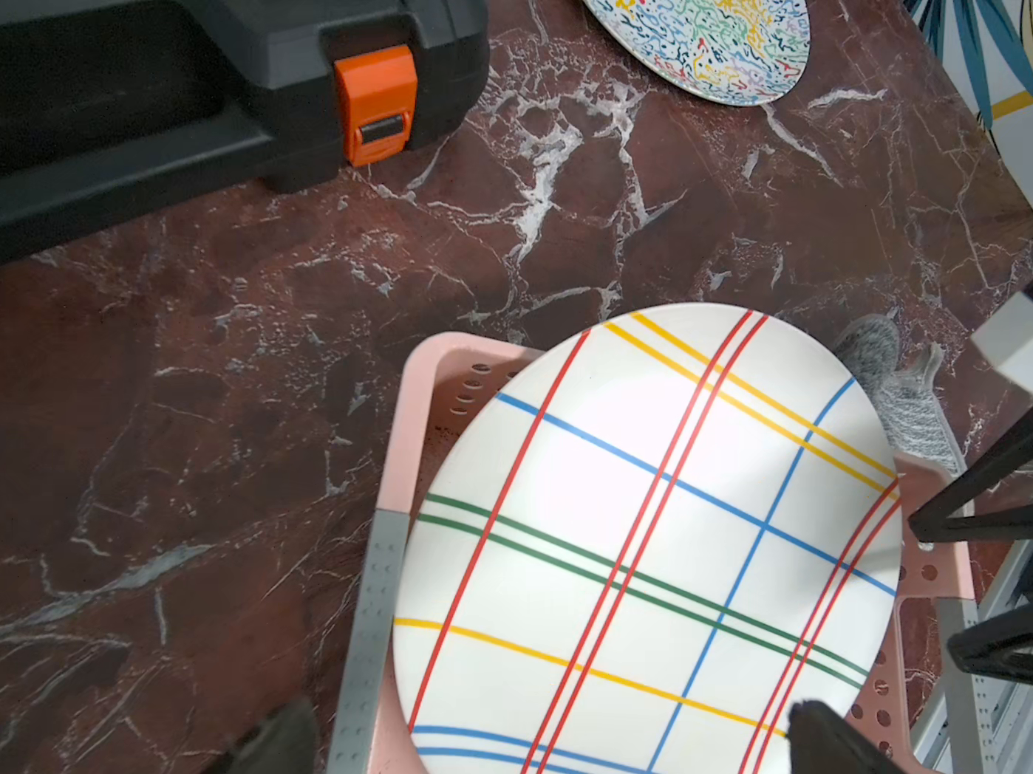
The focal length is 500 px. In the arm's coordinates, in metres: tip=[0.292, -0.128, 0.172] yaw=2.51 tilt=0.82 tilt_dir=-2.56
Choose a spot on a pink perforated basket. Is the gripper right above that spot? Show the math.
Pink perforated basket: pixel (445, 369)
Spot straight below the gripper: (444, 656)
Gap right in the image ~ -0.012 m
Gap up in the image ~ 0.101 m
Image right, in the arm's axes = (cos(yaw), sin(yaw)) = (cos(2.51), sin(2.51)) = (-0.807, 0.590)
Image up, in the arm's axes = (-sin(yaw), cos(yaw)) = (-0.590, -0.807)
Move = gap right * image right + gap up * image up = -0.012 * (-0.807, 0.590) + 0.101 * (-0.590, -0.807) = (-0.050, -0.089) m
New position = tip + move = (0.292, -0.128) + (-0.050, -0.089) = (0.242, -0.217) m
Distance to move = sqrt((-0.050)**2 + (-0.089)**2) = 0.102 m
Lined up (within 0.02 m)? 0.102 >= 0.02, so no
